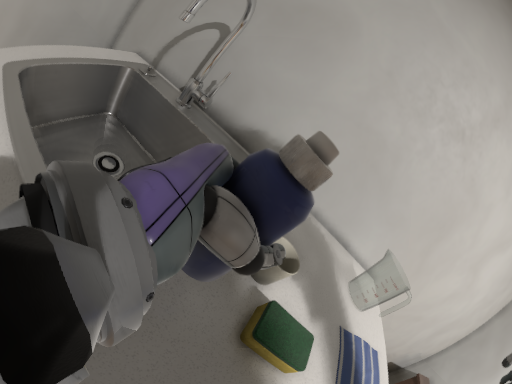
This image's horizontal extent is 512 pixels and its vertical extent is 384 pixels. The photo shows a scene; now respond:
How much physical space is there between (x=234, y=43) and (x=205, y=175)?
573 millimetres

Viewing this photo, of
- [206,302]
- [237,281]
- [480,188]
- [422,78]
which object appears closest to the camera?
[206,302]

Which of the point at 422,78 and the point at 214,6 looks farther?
the point at 214,6

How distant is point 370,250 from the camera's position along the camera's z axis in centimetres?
59.9

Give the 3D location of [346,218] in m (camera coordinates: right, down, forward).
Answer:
(0.288, 0.084, 0.583)

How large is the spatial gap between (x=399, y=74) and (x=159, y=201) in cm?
62.5

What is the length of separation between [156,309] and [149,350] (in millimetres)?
45

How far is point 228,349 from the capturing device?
173 millimetres

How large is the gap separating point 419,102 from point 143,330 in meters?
0.733

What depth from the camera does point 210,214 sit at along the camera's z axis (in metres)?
0.088

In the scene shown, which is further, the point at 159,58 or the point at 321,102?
the point at 159,58

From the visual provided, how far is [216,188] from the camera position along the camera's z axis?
9.5cm

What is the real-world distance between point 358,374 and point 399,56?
0.779 meters

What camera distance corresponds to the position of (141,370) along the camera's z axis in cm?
10.3

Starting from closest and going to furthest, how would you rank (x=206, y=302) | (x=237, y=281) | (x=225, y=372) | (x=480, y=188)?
1. (x=225, y=372)
2. (x=206, y=302)
3. (x=237, y=281)
4. (x=480, y=188)

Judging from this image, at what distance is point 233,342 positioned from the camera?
0.603 ft

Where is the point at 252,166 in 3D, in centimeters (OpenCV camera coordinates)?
(-0.2, -1.5, 11.8)

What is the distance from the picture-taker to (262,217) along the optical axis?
11.6 cm

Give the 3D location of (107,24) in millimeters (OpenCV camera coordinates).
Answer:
(-609, -687, 436)

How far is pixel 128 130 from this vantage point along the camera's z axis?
0.523m

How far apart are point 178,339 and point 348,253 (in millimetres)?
620

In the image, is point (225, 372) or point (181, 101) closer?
point (225, 372)

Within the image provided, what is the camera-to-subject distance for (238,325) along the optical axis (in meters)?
0.205
